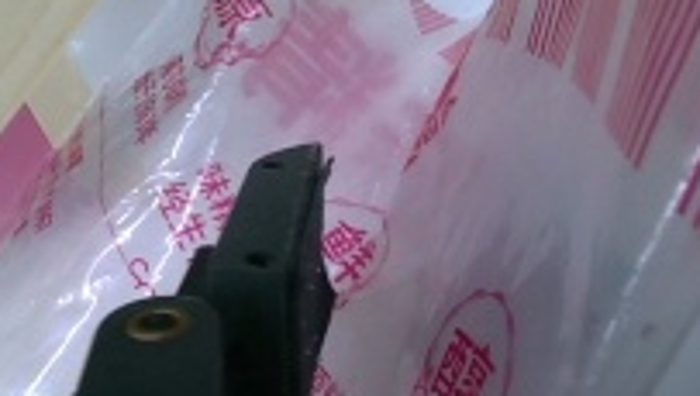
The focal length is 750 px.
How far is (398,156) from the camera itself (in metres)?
0.12

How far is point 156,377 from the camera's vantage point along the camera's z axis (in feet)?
0.21

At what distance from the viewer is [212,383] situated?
0.203ft

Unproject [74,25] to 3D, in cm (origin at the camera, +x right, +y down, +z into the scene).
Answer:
(-7.2, -4.5, 19.9)

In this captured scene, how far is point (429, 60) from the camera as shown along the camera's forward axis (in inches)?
5.10

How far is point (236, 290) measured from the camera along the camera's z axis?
3.00 inches

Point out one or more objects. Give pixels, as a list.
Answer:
- pink-and-white plastic bag (546,142)

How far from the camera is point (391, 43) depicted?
135mm

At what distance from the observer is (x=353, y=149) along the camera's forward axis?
128mm

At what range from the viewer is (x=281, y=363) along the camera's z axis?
0.08 m

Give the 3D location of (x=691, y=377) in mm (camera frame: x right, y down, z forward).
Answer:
(24, 12, 50)
